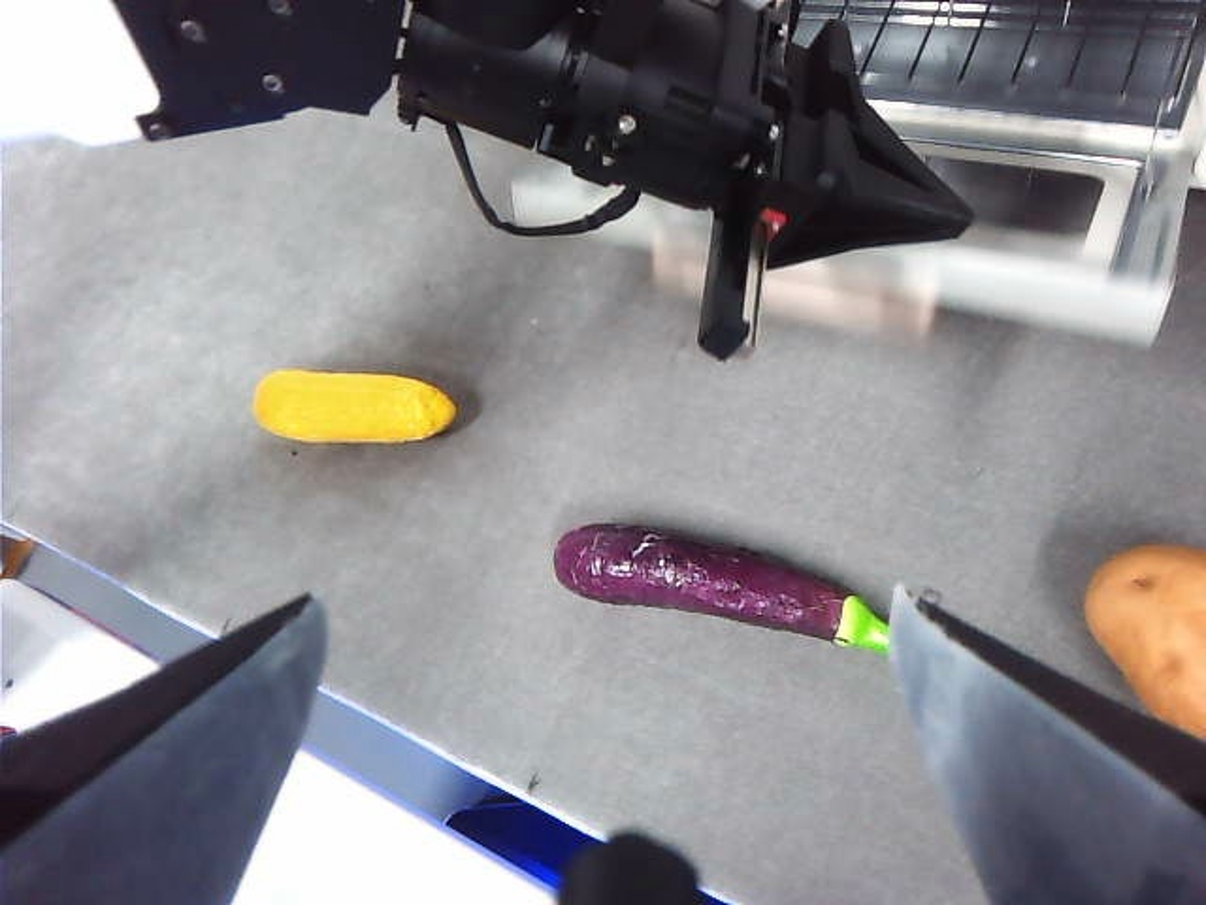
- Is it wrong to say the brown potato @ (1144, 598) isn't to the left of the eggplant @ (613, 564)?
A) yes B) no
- B) no
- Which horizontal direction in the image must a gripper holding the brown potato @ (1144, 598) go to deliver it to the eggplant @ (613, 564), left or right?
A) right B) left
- B) left
